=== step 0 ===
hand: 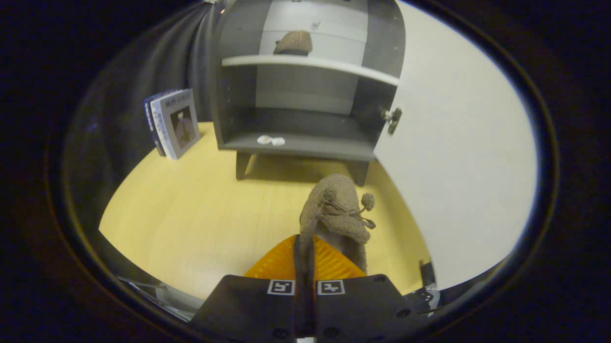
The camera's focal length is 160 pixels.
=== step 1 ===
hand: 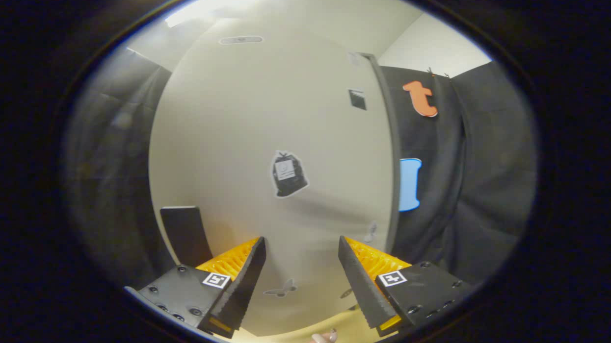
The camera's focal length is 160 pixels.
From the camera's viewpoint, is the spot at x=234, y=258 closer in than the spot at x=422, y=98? yes
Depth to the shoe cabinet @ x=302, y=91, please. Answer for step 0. about 46.9cm
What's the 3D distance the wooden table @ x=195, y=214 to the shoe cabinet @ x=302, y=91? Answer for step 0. about 50.2cm
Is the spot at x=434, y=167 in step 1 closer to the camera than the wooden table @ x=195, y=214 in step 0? no
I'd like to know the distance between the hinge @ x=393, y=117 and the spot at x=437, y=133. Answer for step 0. about 11.1cm
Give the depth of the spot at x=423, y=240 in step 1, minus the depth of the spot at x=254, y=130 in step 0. 27.4cm
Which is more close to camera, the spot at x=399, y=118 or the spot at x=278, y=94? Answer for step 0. the spot at x=399, y=118
